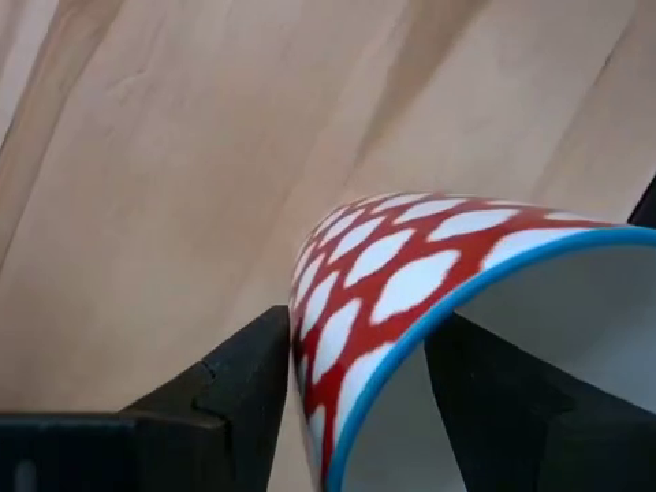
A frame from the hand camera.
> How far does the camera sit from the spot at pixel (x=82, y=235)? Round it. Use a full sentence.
Seen from the camera, the spot at pixel (x=82, y=235) lies at a depth of 15 cm.
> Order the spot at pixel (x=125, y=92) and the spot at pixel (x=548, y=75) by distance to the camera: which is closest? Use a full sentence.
Between the spot at pixel (x=548, y=75) and the spot at pixel (x=125, y=92), the nearer to the camera turns out to be the spot at pixel (x=125, y=92).
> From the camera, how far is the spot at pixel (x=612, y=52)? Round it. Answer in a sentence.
The camera's distance to the spot at pixel (x=612, y=52) comes out to 17 cm.
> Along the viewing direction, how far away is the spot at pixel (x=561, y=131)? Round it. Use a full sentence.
The spot at pixel (x=561, y=131) is at a depth of 17 cm.
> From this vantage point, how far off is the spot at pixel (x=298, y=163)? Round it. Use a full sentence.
Along the camera's viewing axis, the spot at pixel (x=298, y=163) is 16 cm out.
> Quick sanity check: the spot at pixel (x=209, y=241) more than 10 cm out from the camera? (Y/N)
Y
